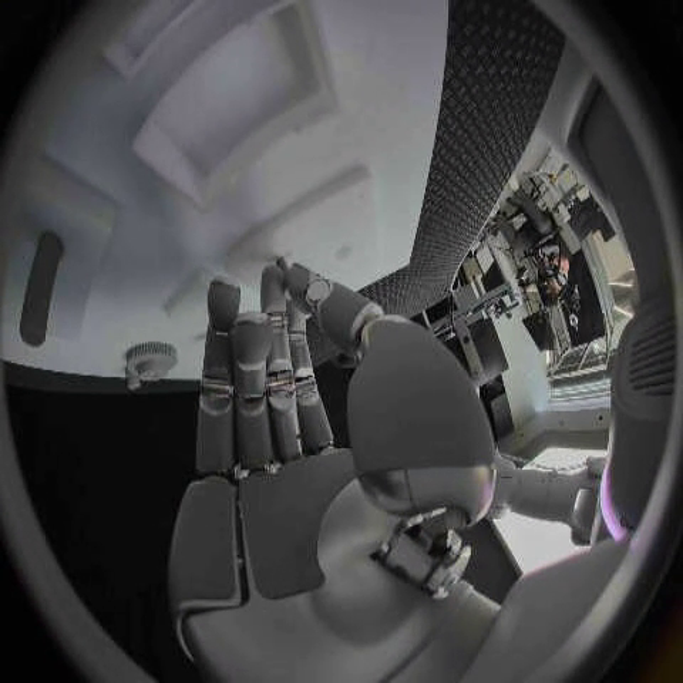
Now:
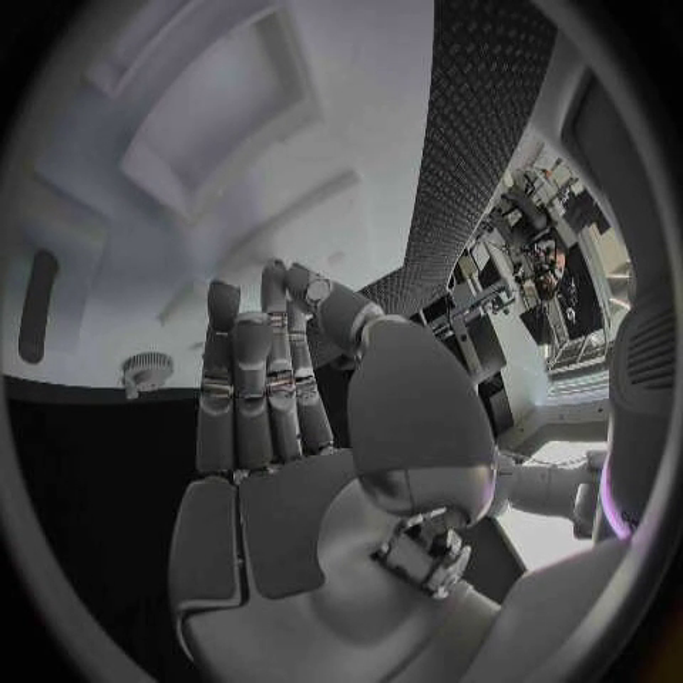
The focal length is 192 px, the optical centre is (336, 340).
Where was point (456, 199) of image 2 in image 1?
[463, 200]
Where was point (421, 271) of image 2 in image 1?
[426, 270]
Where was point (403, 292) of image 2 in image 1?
[407, 291]
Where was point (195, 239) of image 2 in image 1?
[205, 227]
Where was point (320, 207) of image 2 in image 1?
[332, 200]
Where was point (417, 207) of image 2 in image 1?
[425, 206]
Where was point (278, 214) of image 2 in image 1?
[289, 205]
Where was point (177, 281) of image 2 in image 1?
[184, 269]
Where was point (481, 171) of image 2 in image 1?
[489, 173]
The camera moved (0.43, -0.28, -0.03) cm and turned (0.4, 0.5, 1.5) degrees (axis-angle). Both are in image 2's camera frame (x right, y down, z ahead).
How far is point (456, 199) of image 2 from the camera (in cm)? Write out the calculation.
Same point in image 1: (463, 200)
Lens distortion: too large to triangulate
Depth by eye ~ 16.7 cm
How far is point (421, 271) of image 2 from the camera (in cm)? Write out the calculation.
Same point in image 1: (426, 270)
Lens distortion: too large to triangulate
Depth by eye ~ 30.9 cm
